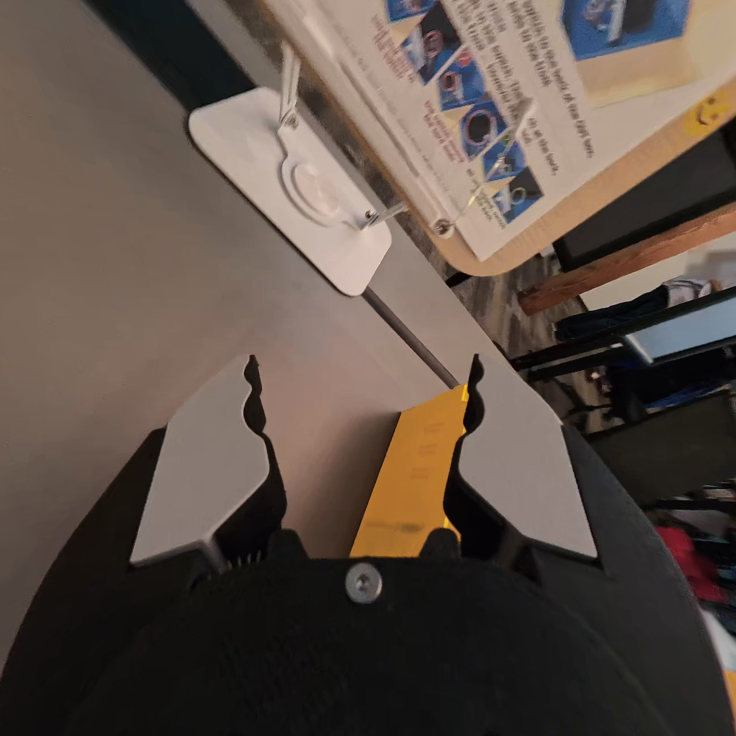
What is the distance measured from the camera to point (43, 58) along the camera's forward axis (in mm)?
216

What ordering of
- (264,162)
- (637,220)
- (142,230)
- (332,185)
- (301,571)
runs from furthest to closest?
1. (637,220)
2. (332,185)
3. (264,162)
4. (142,230)
5. (301,571)

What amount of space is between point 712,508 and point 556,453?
181.22 inches

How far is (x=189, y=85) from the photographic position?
290mm

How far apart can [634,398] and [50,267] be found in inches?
119.14

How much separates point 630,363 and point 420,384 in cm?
257.9

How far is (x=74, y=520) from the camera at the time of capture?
0.548 ft

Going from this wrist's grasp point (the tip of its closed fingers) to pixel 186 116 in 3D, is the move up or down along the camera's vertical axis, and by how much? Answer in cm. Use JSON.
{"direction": "up", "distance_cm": 22.1}

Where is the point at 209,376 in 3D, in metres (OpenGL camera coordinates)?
(-0.120, -0.006, -0.233)

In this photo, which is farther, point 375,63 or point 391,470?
point 391,470

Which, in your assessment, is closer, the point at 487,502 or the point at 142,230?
the point at 487,502

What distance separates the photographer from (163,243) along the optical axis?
0.237 m

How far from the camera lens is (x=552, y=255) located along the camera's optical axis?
4254 millimetres

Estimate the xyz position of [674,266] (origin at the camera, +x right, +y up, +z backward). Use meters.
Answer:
(3.795, 1.252, -3.828)

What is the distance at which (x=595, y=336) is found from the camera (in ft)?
5.073

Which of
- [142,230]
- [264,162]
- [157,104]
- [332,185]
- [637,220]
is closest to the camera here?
[142,230]

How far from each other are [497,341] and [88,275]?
2415 millimetres

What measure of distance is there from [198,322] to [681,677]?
10.76 inches

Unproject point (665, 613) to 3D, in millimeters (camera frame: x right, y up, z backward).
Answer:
(48, -40, -50)

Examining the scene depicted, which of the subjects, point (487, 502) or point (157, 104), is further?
point (157, 104)

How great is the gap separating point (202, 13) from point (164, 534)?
1.657ft

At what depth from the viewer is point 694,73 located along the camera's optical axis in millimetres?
196

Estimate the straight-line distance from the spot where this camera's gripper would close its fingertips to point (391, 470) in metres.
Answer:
0.187

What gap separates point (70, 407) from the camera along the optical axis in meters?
0.178

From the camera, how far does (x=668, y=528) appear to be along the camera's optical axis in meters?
3.269

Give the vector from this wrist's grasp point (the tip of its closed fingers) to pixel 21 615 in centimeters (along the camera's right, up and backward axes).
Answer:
(-16.4, -12.5, -0.2)

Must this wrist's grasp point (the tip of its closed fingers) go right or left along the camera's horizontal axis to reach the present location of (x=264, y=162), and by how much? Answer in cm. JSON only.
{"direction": "left", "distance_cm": 10.6}
